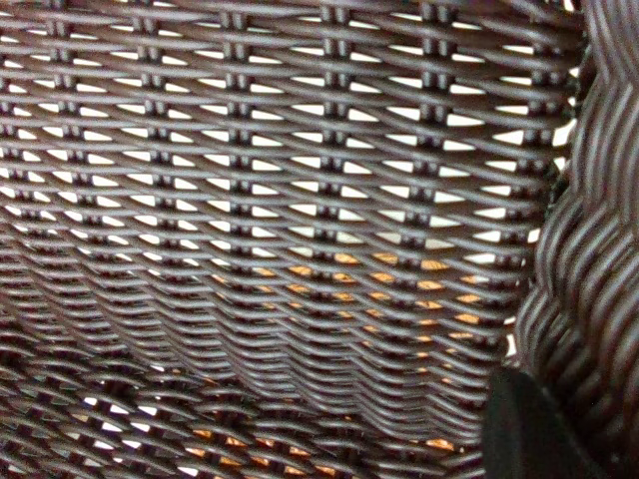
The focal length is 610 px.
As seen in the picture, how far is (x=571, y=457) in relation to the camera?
0.299 feet

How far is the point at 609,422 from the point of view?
0.371 feet

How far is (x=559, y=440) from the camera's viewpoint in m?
0.095

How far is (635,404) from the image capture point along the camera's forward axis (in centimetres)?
10.6

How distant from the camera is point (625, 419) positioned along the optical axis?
0.355 ft

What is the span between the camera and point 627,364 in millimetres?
114
